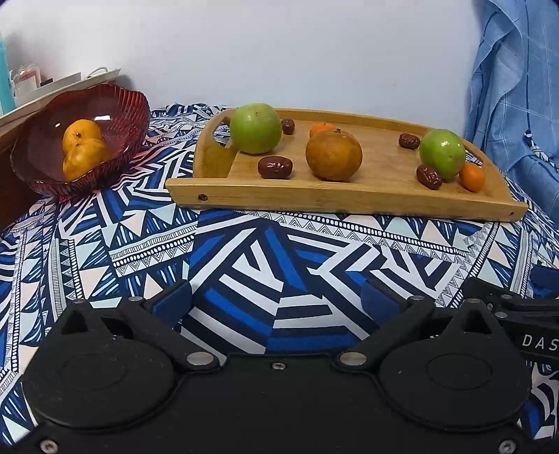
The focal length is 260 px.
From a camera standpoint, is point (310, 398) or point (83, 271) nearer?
point (310, 398)

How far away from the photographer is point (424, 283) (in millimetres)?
159

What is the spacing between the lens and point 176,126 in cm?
41.8

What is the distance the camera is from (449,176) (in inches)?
9.50

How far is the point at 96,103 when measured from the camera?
310 millimetres

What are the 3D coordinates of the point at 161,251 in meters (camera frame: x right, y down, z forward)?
(-0.087, 0.024, 0.181)

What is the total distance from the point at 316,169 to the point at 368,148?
5.19 inches

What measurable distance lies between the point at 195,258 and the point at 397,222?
0.542 ft

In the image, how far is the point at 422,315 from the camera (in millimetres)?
78

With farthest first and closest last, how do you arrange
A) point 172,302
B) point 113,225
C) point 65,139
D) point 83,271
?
point 65,139, point 113,225, point 83,271, point 172,302

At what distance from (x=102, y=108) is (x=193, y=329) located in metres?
0.38

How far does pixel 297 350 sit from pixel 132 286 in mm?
117

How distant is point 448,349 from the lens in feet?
0.18

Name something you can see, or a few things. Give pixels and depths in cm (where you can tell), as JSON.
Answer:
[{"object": "red ribbed glass bowl", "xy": [119, 105]}, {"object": "patterned cloth", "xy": [147, 241], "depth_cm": 18.9}, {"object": "wooden tray", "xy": [349, 201], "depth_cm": 20.3}]

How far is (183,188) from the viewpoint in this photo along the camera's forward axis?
0.649 ft

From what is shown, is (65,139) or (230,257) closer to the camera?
(230,257)

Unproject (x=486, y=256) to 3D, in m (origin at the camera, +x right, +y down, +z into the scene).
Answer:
(0.187, 0.032, 0.177)

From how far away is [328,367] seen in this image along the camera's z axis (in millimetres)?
57
